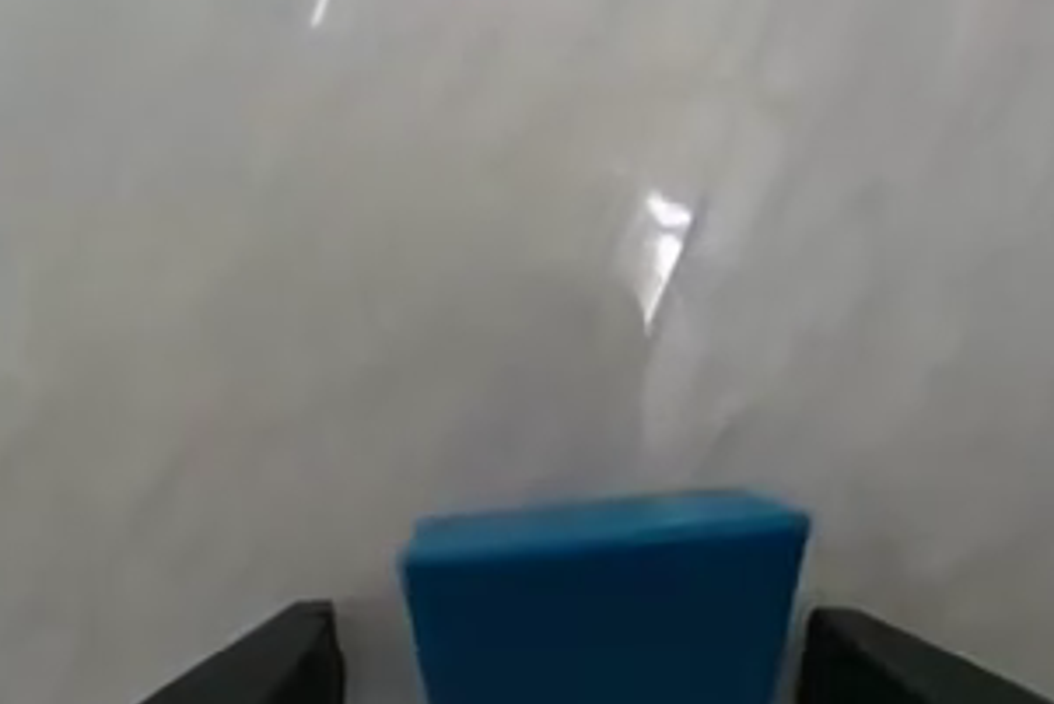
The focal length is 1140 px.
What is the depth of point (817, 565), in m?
0.103
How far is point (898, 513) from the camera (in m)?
0.103
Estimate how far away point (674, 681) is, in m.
0.085
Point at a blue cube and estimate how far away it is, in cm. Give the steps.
Position in the image: (607, 653)
Opposite edges: (420, 669), (786, 634)
Apparent size = √((786 − 420)² + (669 − 634)²) = 368 px
Real size ≈ 2.7 cm
Distance from the camera = focal length × real size ÷ apparent size = 1140 × 2.7 ÷ 368 = 8.4 cm
